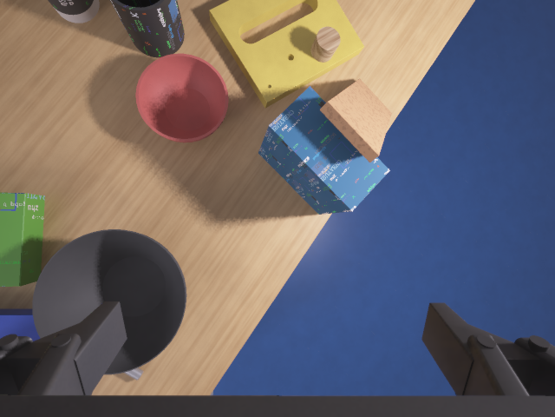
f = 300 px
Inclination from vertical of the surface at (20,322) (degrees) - 90°
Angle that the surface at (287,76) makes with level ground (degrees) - 0°
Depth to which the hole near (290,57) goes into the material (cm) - 0.6 centimeters
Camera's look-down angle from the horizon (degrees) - 81°
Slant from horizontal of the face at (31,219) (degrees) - 90°
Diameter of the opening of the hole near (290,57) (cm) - 0.9 centimeters
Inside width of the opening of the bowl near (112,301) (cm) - 13.9 centimeters
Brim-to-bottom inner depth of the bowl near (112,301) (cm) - 6.9 centimeters
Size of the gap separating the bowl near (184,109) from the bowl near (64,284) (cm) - 11.1 centimeters
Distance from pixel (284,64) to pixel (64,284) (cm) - 36.5 centimeters
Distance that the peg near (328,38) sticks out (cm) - 2.8 centimeters
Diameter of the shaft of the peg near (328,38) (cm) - 3.1 centimeters
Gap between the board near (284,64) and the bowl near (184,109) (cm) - 4.1 centimeters
